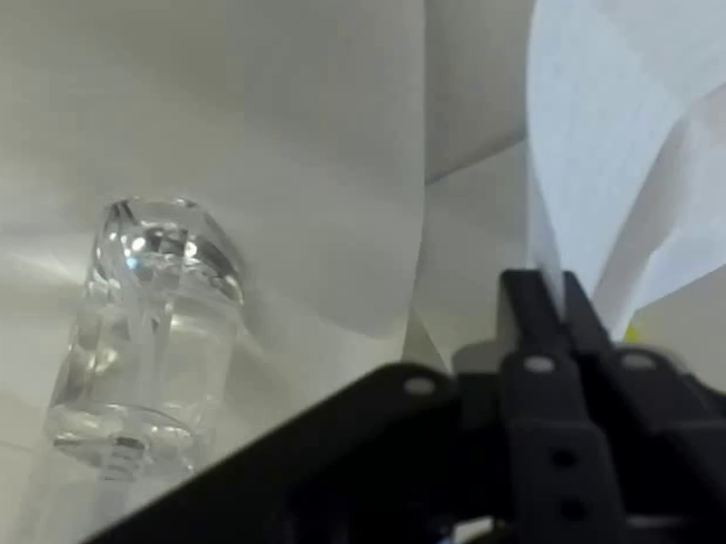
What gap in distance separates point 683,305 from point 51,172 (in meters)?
0.219

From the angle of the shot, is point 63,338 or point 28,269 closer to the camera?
point 28,269

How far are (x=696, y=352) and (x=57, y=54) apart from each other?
0.250 m

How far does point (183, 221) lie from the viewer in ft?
0.925

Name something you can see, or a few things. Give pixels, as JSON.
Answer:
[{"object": "paper", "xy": [618, 58]}]

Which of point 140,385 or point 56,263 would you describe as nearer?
point 140,385

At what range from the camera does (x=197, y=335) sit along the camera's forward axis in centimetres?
28.3

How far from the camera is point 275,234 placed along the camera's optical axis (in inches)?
11.11

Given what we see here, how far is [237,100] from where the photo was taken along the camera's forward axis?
228 mm

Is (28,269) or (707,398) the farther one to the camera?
(28,269)

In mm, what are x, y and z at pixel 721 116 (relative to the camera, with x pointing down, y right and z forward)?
(-37, 86, 202)

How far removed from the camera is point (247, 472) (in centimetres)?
10.3

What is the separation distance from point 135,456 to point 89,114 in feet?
0.331

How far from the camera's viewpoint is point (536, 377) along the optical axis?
12.4 centimetres

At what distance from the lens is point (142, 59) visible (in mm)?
222

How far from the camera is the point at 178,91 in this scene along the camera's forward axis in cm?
23.0

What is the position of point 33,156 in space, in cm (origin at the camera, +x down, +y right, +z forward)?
(-3.5, -10.0, 26.0)

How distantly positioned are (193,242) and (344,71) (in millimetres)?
103
